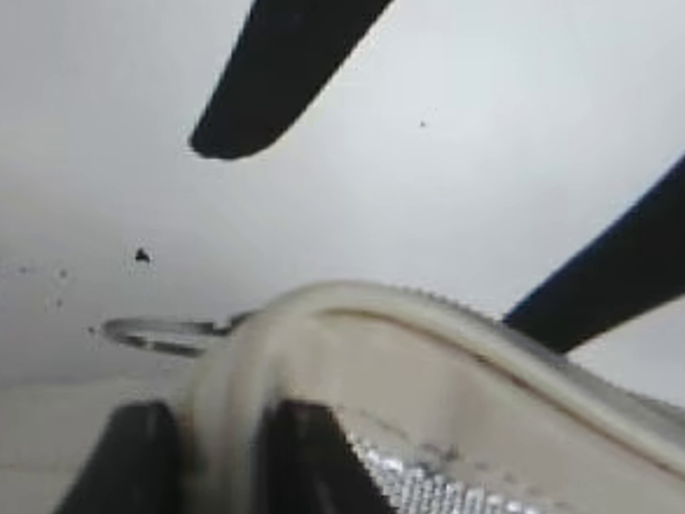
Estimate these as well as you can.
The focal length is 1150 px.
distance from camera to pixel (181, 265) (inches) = 10.7
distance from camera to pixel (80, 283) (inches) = 10.1
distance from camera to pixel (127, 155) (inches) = 10.5
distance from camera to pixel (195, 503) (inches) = 4.2
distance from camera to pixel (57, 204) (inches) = 10.1
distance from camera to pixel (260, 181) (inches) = 11.3
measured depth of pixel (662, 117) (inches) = 14.6
